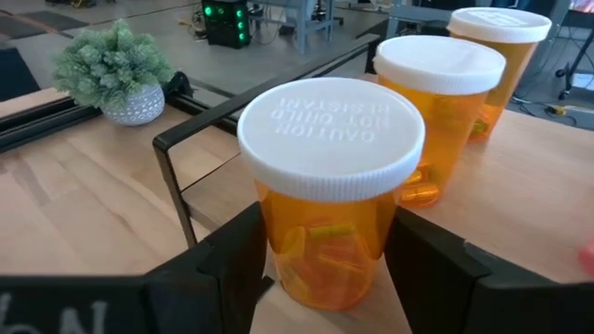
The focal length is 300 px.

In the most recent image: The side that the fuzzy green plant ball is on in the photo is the left.
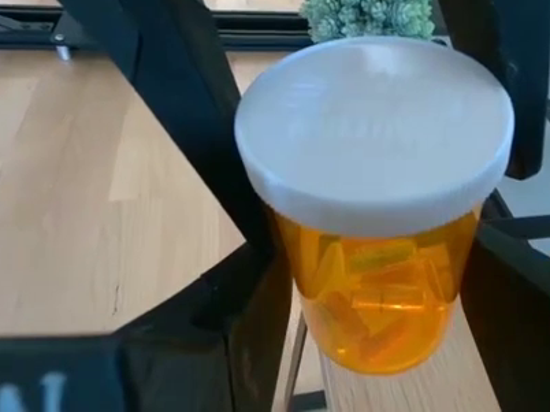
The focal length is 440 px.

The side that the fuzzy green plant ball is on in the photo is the right.
